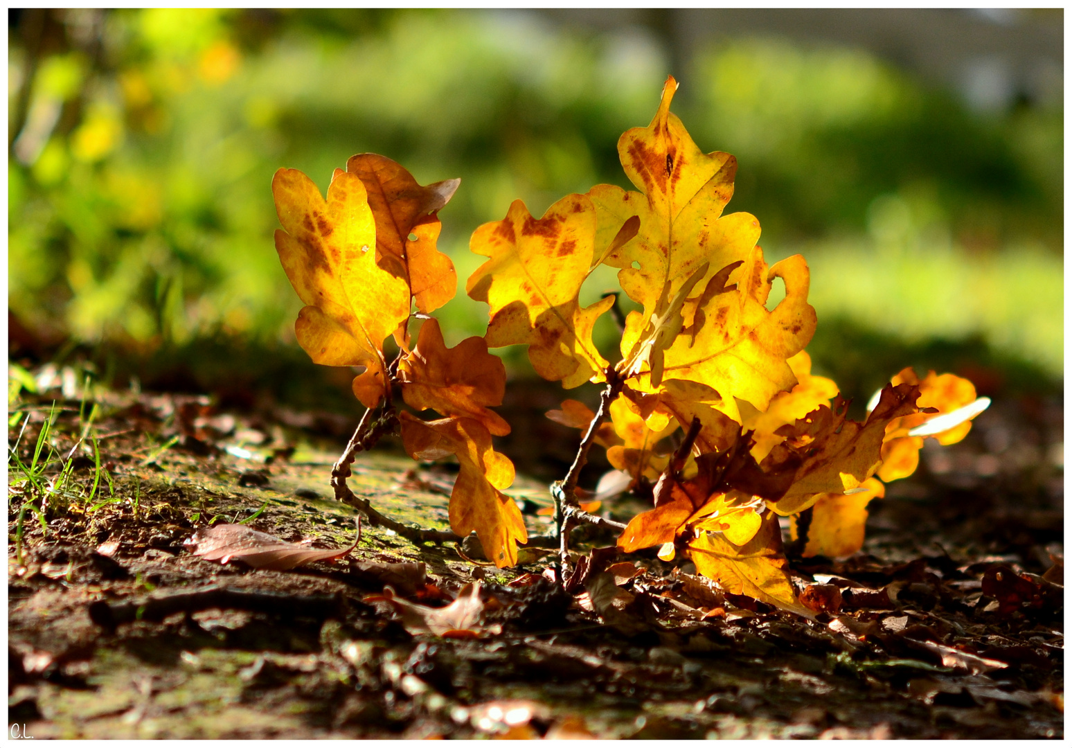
Operator: the depth at the yellow oak leaf located at (698, 273)? [centimeters] No need to be exact.
Robot: 39cm
Operator: The cluster of oak leaves located at (653, 372) is how far from the camera? [centimeters] No need to be exact.
Robot: 39cm
Operator: distance camera point (353, 219)
[centimeters] No need to be exact.
Robot: 40cm
Operator: the decaying leaf fragment located at (256, 548) further than 90cm from cam
Robot: No
Operator: depth from camera for the thin bare twig located at (213, 600)
[centimeters] No need to be exact.
Robot: 38cm
Operator: Along the viewing direction, how far away is point (831, 538)? [centimeters] No need to be exact.
Robot: 48cm
